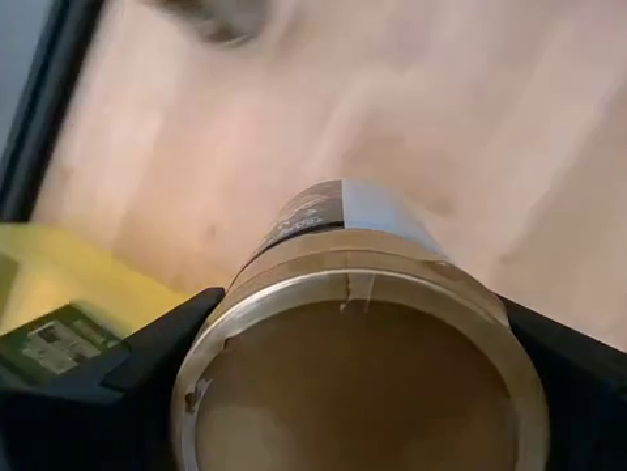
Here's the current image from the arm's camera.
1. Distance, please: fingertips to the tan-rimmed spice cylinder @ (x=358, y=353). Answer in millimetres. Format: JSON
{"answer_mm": 45}
